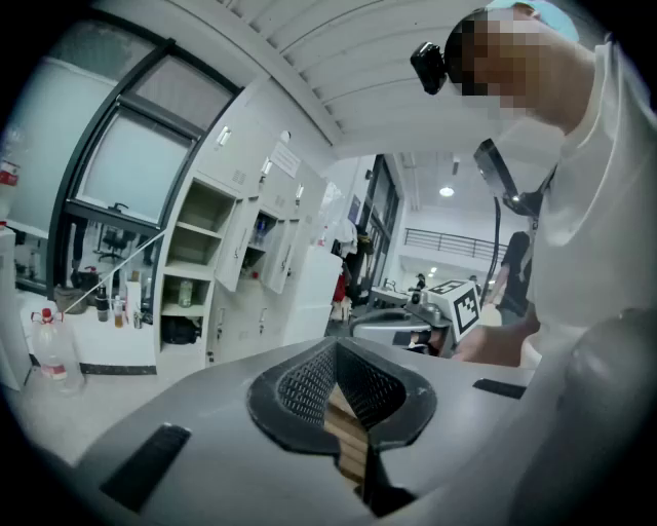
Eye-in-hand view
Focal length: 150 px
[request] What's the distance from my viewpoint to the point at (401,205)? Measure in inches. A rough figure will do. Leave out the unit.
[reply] 223
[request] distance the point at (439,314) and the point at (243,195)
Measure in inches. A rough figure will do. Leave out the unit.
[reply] 37
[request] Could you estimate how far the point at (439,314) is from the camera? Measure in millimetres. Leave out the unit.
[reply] 191
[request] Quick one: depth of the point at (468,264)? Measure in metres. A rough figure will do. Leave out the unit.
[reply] 4.58
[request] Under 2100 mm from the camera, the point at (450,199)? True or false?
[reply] false
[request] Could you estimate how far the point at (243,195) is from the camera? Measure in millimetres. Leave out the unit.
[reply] 738
